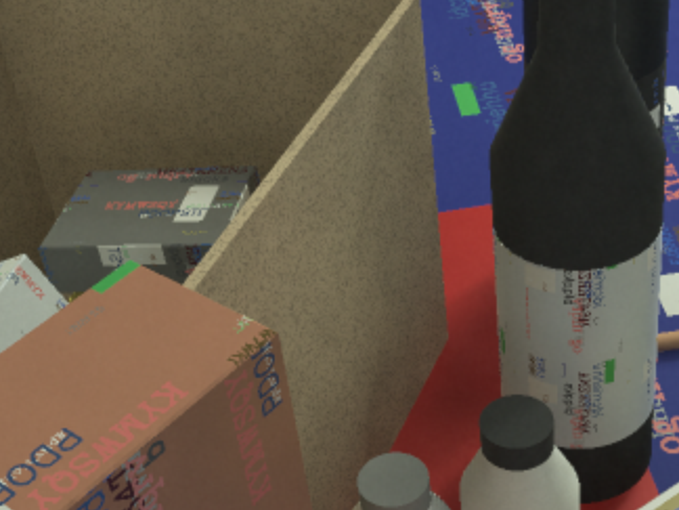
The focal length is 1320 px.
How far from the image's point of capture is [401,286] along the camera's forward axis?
67.2cm

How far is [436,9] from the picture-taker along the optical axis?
107.9 cm

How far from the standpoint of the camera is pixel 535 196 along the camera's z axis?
0.546 metres

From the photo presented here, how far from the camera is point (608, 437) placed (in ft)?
2.055

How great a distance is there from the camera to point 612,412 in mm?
617

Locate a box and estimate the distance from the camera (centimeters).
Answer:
(143, 221), 65.0 centimeters

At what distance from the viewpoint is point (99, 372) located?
0.333 meters

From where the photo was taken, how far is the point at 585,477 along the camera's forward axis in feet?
2.106

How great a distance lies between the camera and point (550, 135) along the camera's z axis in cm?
53.7
